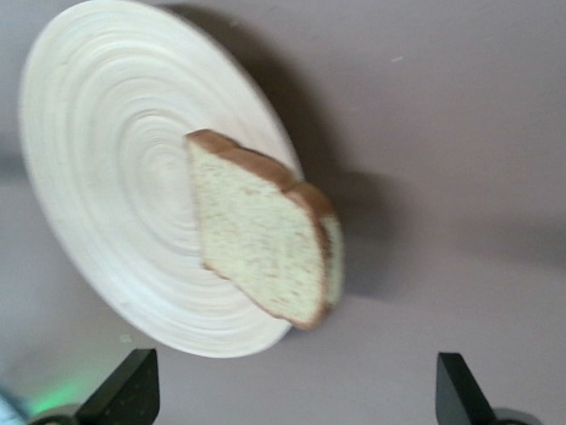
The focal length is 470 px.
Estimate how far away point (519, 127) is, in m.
0.256
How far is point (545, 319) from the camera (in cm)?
29.0
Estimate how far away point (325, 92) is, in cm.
30.5
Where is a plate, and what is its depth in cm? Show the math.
Position in the image: (122, 77)
Endpoints: (66, 10), (268, 346)
Size in the image = √((268 − 66)² + (346 − 10)²) = 392 px
Real size ≈ 28.9 cm
Distance = focal length × real size ÷ size in the image = 470 × 28.9 ÷ 392 = 34.7 cm
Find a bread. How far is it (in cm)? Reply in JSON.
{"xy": [271, 237], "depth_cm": 29.6}
